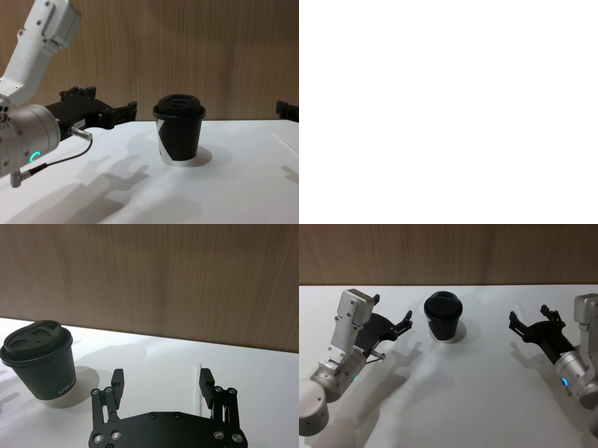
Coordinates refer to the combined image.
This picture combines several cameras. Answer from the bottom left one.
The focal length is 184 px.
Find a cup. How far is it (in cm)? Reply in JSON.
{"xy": [40, 359], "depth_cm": 22.3}
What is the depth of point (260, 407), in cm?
27.4
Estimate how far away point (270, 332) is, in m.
0.360
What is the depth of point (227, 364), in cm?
35.3
